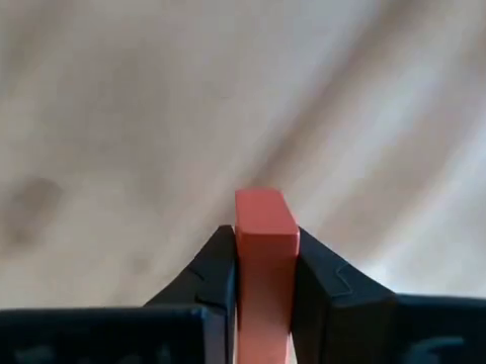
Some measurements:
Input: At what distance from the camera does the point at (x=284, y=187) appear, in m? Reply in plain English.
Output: Close to 0.150 meters.
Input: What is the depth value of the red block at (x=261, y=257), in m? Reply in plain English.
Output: Around 0.079 meters.
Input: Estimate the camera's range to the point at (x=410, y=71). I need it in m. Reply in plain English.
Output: 0.149 meters, roughly.
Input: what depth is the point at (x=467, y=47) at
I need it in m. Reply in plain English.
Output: Estimated at 0.153 meters.
